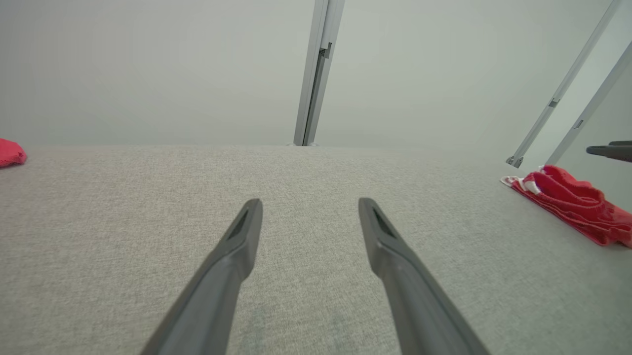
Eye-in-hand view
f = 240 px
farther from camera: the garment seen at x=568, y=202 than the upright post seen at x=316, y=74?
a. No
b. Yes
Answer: a
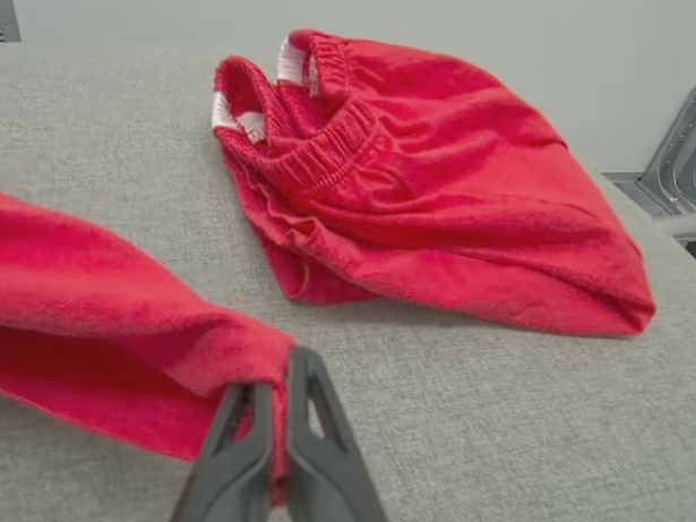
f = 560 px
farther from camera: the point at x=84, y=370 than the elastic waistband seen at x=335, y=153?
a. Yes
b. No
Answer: b
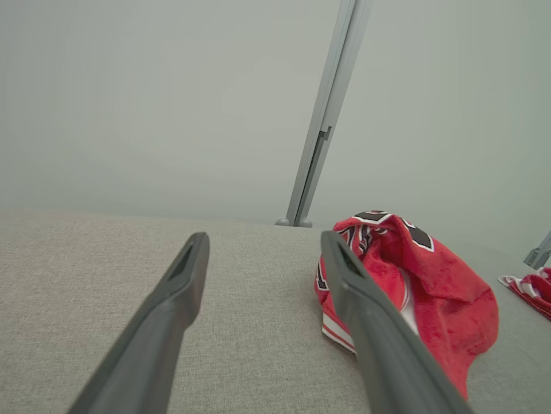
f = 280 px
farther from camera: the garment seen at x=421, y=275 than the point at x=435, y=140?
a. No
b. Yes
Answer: a
